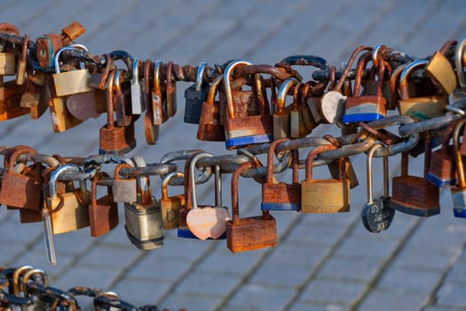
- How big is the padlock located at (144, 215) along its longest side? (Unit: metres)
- Around 0.083 metres, longest side.
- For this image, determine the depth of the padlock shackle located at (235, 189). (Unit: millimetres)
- It's about 1229 millimetres away.
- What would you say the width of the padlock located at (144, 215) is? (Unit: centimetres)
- 3.3 centimetres wide.
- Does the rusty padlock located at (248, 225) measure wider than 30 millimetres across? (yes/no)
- Yes.
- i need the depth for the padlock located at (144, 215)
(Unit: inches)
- The depth is 51.1 inches.
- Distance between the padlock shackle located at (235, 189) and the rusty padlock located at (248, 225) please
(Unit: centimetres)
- Somewhere around 3.3 centimetres.
